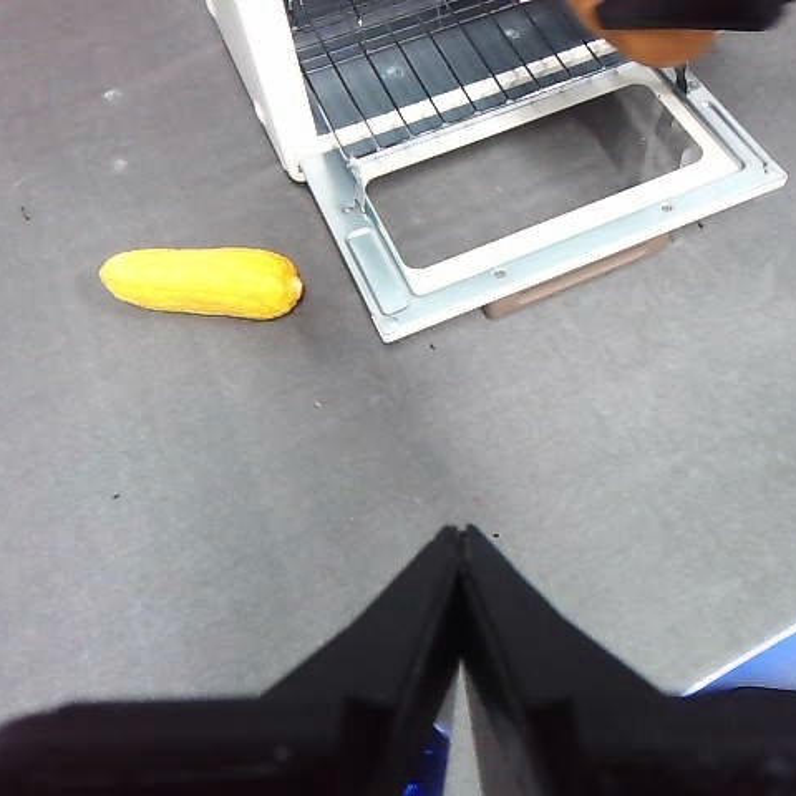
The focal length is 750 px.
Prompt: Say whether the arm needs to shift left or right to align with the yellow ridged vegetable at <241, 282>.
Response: Left

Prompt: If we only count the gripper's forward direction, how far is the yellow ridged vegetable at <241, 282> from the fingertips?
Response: Roughly 37.8 centimetres

